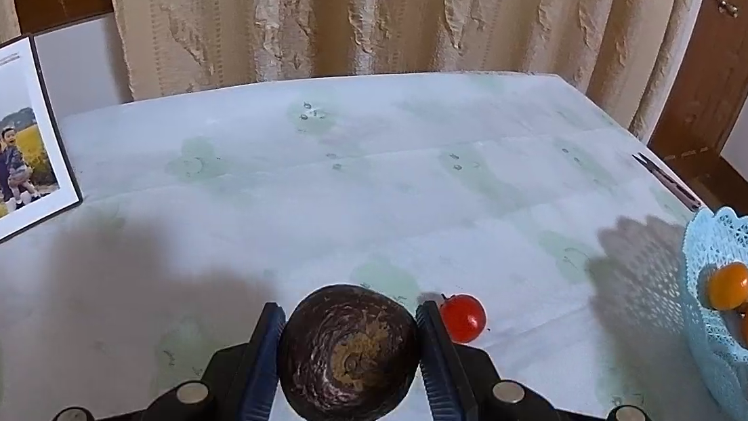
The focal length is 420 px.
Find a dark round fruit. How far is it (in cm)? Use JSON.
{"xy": [348, 348], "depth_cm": 10.7}
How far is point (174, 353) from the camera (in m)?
0.207
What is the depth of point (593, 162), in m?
0.374
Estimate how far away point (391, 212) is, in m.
0.300
